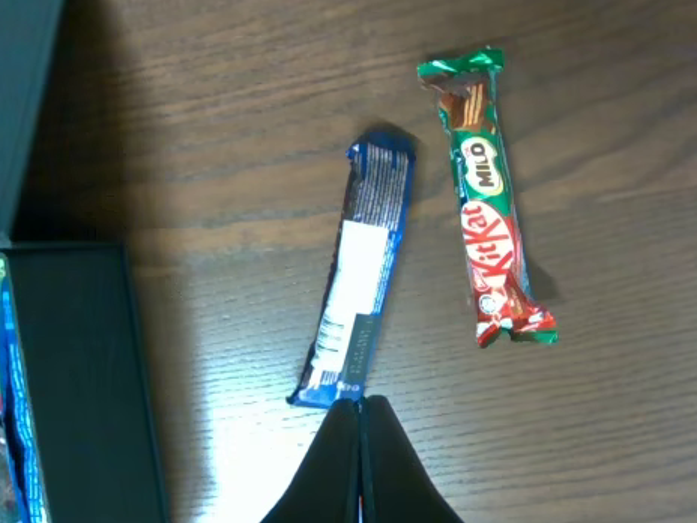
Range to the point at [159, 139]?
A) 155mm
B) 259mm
B
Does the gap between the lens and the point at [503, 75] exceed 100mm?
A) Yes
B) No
A
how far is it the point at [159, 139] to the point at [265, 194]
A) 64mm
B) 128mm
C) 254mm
A
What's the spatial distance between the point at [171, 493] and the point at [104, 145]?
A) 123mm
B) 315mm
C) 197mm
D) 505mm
C
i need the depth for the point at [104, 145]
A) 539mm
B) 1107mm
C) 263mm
C
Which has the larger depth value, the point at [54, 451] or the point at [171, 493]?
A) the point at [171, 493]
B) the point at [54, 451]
A
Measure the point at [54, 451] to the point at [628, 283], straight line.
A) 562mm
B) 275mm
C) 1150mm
B
